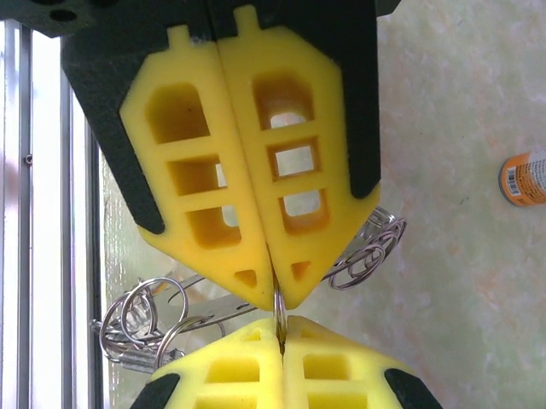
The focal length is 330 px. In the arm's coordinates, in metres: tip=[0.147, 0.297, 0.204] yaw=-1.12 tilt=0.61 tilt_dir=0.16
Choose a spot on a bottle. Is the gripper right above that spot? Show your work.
Bottle: pixel (522, 175)
Going straight down, the gripper lands at: (236, 282)
Gap right in the picture ≈ 0.267 m
Gap up in the picture ≈ 0.090 m
Picture right, in the arm's axes = (cos(yaw), sin(yaw)) = (cos(-1.12), sin(-1.12)) = (0.436, -0.900)
Picture up, in the arm's axes = (-sin(yaw), cos(yaw)) = (0.900, 0.436)
Move = gap right × picture right + gap up × picture up = 0.267 × (0.436, -0.900) + 0.090 × (0.900, 0.436) = (0.197, -0.201) m
Target = tip + move = (0.147, 0.297) + (0.197, -0.201) = (0.344, 0.096) m
Distance to move = √(0.197² + (-0.201)²) = 0.281 m
Lined up (within 0.02 m)? 0.281 ≥ 0.02, so no
